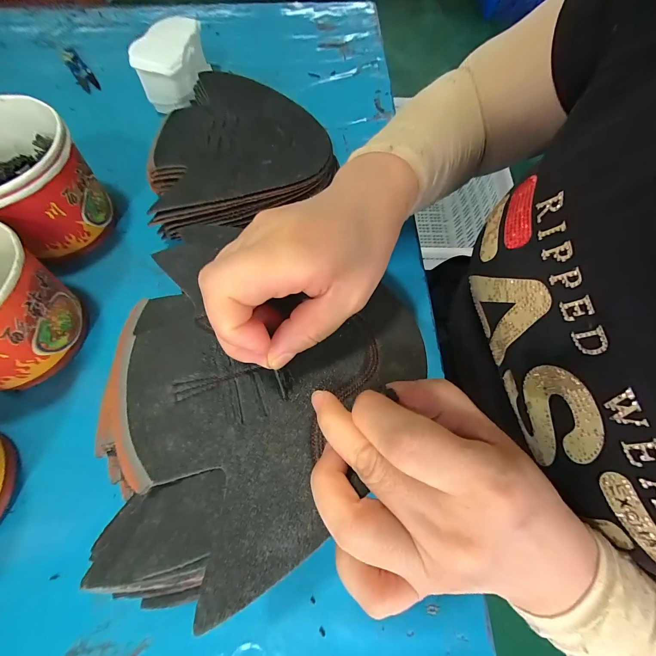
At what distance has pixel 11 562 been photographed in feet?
0.688

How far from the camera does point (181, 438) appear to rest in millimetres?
165

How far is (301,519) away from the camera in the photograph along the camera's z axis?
0.483ft

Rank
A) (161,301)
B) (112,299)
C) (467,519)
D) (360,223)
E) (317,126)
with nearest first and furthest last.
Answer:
(467,519), (360,223), (161,301), (112,299), (317,126)

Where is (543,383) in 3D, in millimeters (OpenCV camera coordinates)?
(125, 32, 179)

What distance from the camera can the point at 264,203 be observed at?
0.296 metres

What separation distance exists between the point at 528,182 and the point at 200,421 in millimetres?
240

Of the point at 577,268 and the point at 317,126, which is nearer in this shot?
the point at 577,268

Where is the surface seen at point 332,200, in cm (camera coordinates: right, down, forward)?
(0.2, -6.1, 15.0)

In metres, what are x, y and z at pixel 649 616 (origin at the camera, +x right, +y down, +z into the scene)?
(0.145, 0.130, 0.140)

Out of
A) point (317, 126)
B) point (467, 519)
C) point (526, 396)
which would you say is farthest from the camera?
point (317, 126)

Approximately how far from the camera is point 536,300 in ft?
0.591

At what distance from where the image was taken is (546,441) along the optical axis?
18.2cm

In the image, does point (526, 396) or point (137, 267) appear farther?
point (137, 267)

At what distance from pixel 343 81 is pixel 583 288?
1.481ft

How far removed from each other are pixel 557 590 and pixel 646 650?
51 millimetres

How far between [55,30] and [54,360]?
608 millimetres

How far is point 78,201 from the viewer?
274 millimetres

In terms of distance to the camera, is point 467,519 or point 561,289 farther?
point 561,289

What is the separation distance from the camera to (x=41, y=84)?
43.7 centimetres

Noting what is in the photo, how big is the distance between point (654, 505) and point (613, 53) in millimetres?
224

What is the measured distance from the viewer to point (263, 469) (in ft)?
0.518

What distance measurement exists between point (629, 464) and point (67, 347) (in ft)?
1.242
